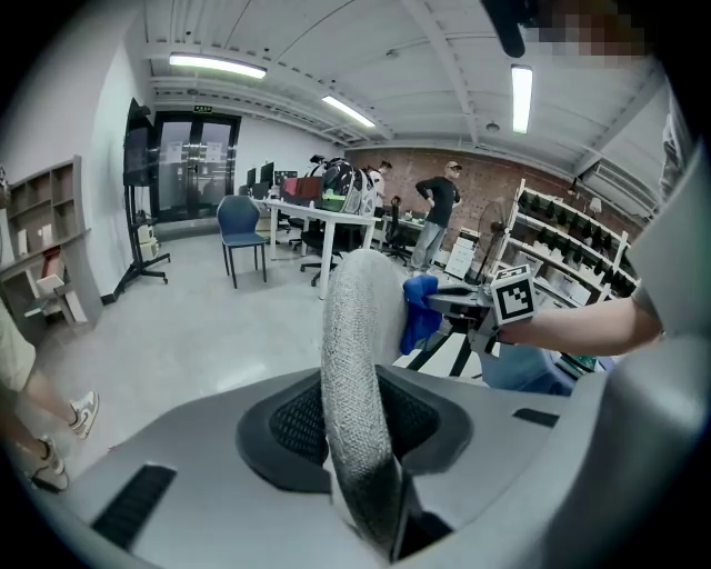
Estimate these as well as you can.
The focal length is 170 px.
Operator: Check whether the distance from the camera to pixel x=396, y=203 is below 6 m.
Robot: Yes
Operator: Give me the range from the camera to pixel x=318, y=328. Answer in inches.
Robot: Roughly 46.8 in from the viewpoint.
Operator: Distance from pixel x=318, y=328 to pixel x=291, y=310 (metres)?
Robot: Just about 0.293 m.
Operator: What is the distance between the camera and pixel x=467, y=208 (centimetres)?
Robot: Approximately 286.5 cm.
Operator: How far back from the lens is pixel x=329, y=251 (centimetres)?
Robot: Pixel x=329, y=251 sits about 132.0 cm away.
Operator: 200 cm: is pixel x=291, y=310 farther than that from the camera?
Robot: No
